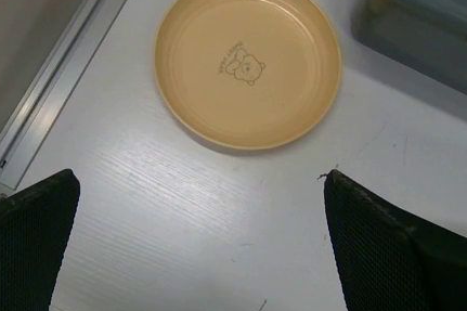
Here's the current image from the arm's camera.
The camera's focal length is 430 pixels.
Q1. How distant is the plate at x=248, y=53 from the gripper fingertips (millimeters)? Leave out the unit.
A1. 332

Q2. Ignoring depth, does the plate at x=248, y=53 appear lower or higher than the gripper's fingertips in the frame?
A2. higher

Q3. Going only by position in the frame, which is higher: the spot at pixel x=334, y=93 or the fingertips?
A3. the spot at pixel x=334, y=93

